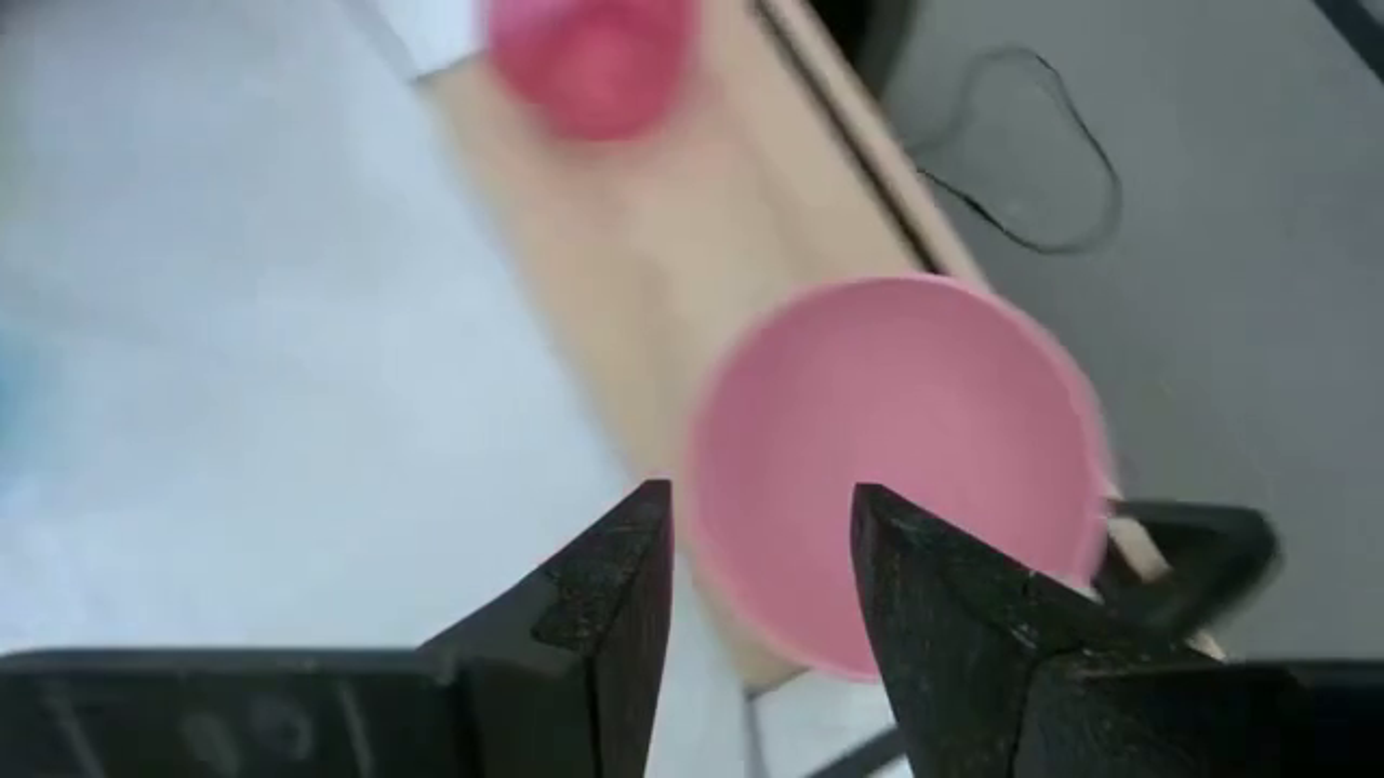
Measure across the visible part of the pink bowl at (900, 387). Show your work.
Actual span ≈ 15.1 cm
Opposite edges: (697, 550), (1082, 378)
Span in the image = √((1082 − 697)² + (550 − 378)²) = 422 px
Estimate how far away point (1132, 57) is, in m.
1.305
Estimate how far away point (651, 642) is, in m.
0.085
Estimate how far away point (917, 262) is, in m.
0.402
